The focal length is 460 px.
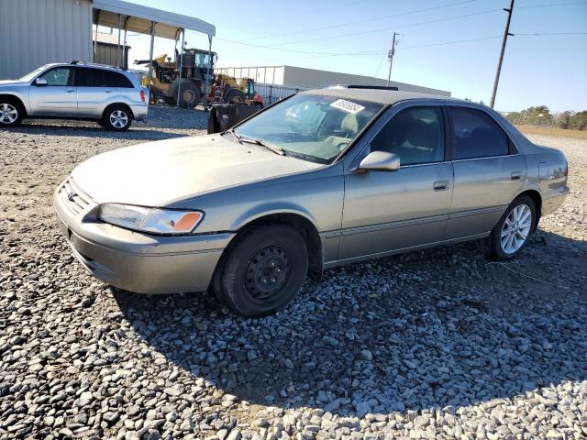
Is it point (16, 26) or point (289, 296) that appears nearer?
point (289, 296)

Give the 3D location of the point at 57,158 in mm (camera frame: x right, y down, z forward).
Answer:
(-4222, -1107, 8250)

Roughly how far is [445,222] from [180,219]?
248cm

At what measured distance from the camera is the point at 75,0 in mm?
17391

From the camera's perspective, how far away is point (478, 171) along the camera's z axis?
14.1 ft

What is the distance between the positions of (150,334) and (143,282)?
376 millimetres

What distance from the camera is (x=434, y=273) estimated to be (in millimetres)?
4441

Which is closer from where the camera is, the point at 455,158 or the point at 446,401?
the point at 446,401

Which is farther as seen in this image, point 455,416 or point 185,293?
point 185,293

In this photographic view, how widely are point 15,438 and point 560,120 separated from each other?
52073 mm

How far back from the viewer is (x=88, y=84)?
479 inches

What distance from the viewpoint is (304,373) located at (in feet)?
9.03

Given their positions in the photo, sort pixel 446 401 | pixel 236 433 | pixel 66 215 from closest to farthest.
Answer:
1. pixel 236 433
2. pixel 446 401
3. pixel 66 215

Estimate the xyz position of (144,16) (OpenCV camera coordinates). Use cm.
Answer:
(-626, -854, 1939)

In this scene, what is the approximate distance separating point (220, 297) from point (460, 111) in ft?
9.54

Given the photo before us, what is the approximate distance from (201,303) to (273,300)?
0.54 meters

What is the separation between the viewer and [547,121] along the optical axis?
4622cm

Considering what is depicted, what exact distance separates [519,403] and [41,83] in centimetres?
1247

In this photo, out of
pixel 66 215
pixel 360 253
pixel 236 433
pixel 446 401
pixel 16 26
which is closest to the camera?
pixel 236 433

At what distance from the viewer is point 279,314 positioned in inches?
133

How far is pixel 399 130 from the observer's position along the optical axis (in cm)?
385

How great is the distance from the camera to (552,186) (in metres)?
5.10

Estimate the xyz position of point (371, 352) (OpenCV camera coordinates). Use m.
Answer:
(0.51, 0.87, 3.02)
